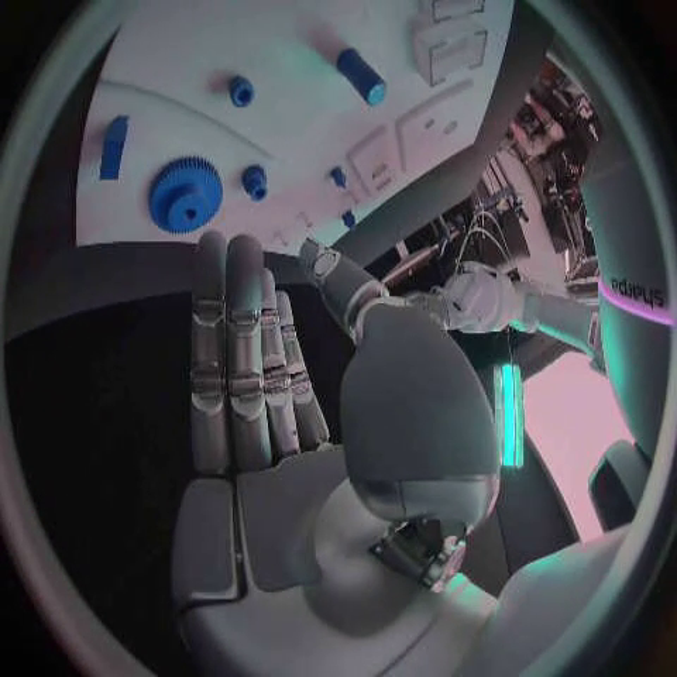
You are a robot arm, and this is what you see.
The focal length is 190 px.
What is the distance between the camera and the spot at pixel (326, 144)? Roughly 15.2 cm.
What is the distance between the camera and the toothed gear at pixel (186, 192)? Roughly 9.8 cm.
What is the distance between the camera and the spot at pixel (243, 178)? Roughly 13.7 cm.
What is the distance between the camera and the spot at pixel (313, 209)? Roughly 24.4 cm.
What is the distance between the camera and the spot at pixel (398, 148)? Roughly 19.1 cm.
